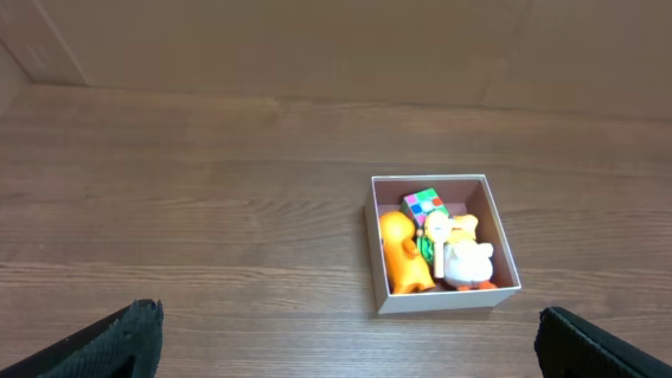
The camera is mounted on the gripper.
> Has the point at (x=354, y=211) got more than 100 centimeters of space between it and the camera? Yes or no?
no
